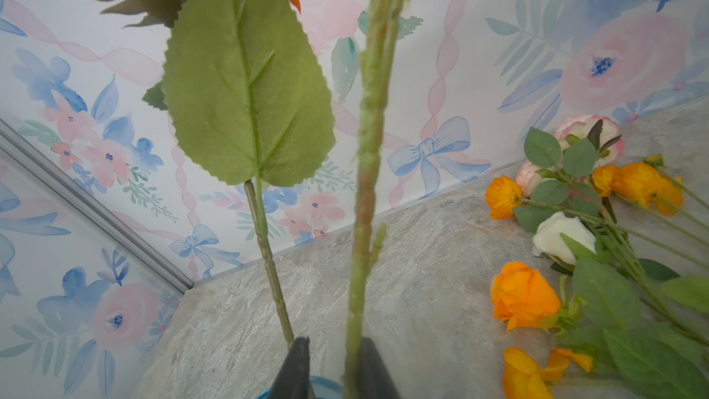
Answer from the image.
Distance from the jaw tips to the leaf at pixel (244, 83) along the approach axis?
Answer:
Roughly 0.06 metres.
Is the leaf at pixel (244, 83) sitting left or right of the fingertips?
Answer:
Left.
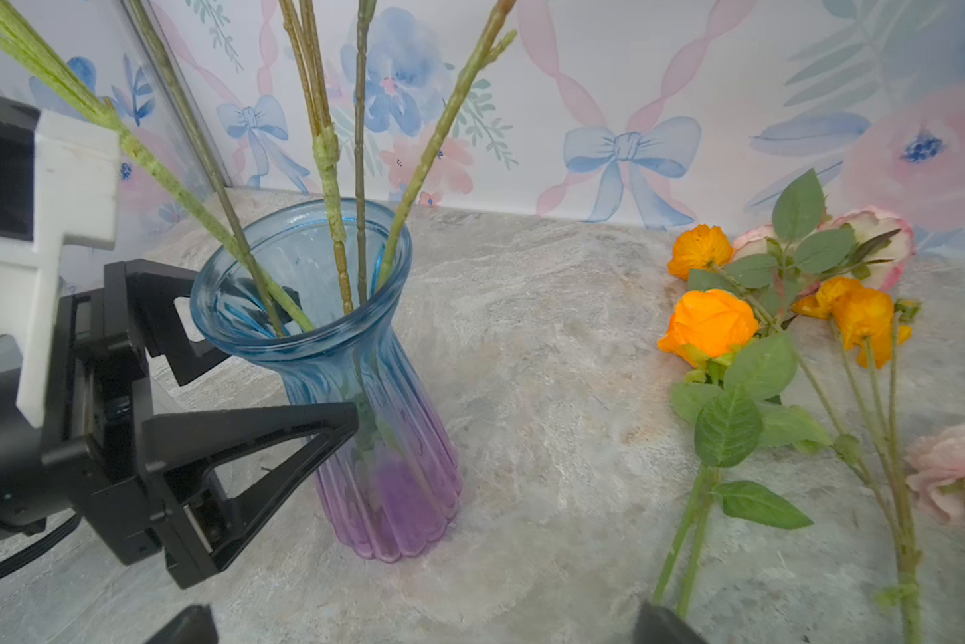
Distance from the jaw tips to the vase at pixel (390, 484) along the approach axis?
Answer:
Roughly 0.15 metres.
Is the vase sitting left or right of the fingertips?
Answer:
Left.
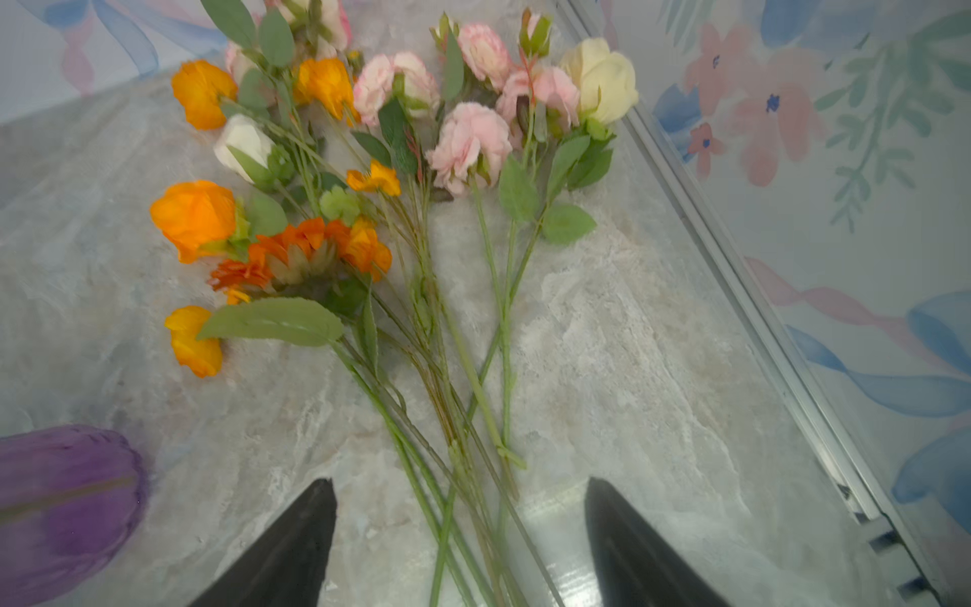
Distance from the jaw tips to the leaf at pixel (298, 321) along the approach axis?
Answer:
Roughly 0.13 metres.
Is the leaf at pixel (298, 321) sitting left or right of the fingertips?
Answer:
Left.
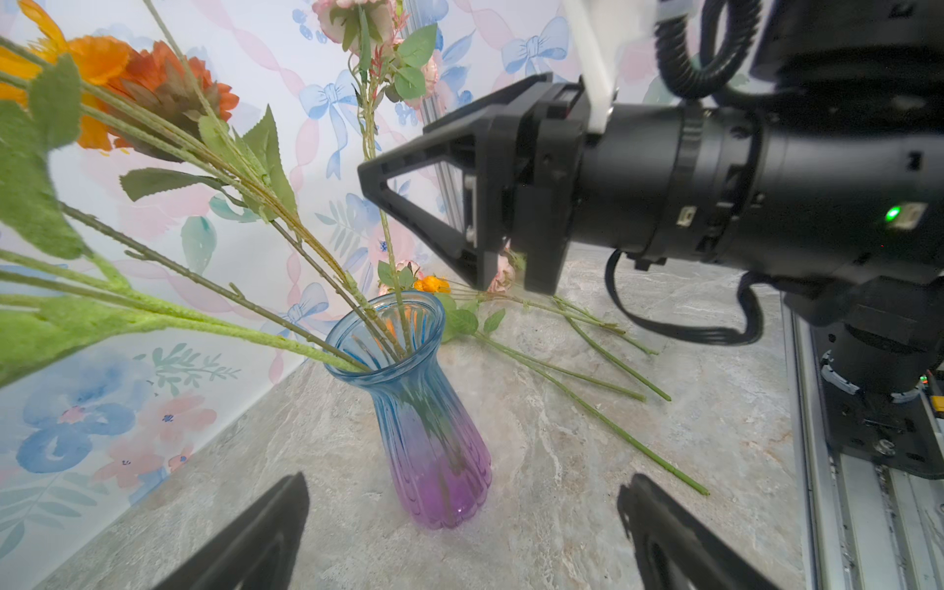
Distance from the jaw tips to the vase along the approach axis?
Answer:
Roughly 0.15 metres.
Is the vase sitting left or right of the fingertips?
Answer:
Left.
